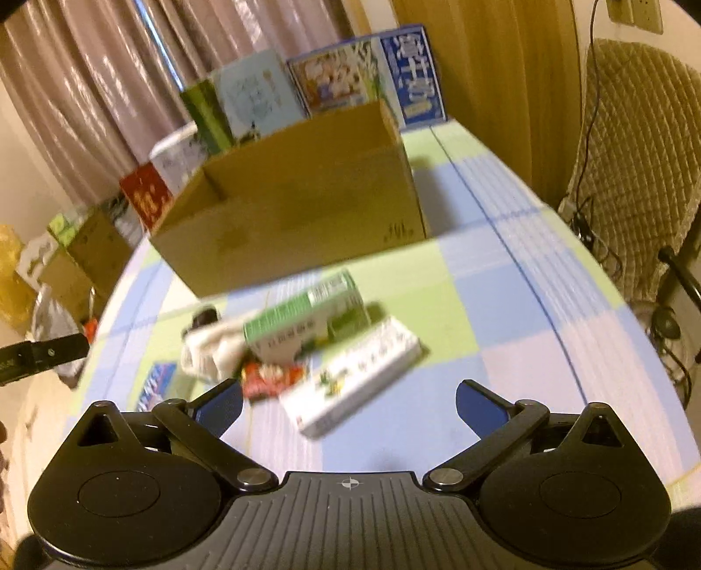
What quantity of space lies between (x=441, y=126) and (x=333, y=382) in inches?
22.81

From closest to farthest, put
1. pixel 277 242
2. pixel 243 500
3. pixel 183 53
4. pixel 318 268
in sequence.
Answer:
pixel 243 500 < pixel 277 242 < pixel 318 268 < pixel 183 53

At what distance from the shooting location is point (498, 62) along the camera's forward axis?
1.870 ft

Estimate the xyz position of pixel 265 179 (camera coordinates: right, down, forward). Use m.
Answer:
(-0.146, -0.216, 0.530)

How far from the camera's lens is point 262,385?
0.300 metres

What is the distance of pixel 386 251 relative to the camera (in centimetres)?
39.7

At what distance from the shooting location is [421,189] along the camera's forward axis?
461mm

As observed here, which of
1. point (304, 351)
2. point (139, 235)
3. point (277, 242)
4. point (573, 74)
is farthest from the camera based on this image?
point (139, 235)

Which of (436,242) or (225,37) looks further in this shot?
(225,37)

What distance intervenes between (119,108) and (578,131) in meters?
1.921

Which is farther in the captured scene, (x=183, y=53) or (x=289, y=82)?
(x=183, y=53)

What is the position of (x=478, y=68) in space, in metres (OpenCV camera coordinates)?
(0.305, -0.555, 0.584)

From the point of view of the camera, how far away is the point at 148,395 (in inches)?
12.58

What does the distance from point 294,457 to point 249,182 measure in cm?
45.8

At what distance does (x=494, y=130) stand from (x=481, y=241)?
0.558m

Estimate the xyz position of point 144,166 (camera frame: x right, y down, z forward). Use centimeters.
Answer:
(-45.9, -30.6, 58.3)

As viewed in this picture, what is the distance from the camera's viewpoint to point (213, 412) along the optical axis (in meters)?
0.098

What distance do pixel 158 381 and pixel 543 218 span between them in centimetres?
50.6

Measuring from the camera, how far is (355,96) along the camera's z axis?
1.849ft

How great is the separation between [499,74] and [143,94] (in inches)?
60.21

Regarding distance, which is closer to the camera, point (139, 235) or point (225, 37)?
point (225, 37)

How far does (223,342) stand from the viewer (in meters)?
0.315

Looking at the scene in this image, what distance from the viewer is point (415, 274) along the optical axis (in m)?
0.359
